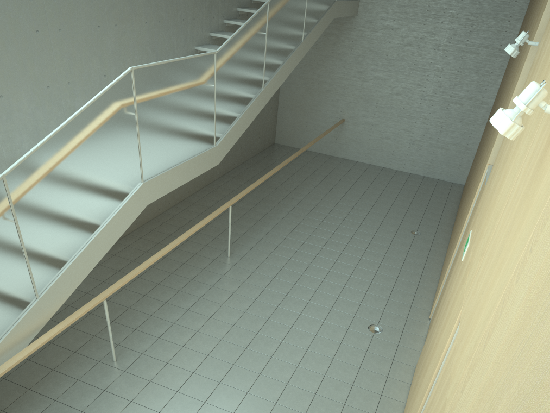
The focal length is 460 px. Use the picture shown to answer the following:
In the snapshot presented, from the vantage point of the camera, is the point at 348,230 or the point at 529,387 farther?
the point at 348,230

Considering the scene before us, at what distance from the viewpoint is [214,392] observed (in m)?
4.43

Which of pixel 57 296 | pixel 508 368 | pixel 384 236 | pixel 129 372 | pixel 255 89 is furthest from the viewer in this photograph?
pixel 384 236

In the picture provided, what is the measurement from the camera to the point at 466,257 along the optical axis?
3574 mm

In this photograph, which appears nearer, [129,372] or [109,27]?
[129,372]

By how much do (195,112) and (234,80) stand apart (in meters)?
0.99

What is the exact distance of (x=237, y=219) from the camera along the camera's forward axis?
8315 millimetres

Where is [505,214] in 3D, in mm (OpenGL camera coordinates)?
(1078, -39, -2240)

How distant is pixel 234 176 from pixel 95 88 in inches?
162

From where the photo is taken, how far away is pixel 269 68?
737 cm

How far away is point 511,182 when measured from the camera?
246cm

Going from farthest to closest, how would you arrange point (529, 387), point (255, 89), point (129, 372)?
1. point (255, 89)
2. point (129, 372)
3. point (529, 387)

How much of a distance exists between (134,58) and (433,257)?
528 cm

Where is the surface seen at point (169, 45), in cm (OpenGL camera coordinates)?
(-155, 223, -772)

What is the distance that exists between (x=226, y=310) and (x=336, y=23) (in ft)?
25.0

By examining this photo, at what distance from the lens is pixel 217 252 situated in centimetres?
716

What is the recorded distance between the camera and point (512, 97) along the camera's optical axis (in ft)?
16.3

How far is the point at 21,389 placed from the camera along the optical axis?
4.24 meters

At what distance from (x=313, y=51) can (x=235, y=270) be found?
6573 mm

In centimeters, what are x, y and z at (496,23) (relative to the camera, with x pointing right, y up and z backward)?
(419, 329, -1011)

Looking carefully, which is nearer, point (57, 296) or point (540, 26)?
point (57, 296)

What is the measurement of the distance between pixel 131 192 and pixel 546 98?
143 inches

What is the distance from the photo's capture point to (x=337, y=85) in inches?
457
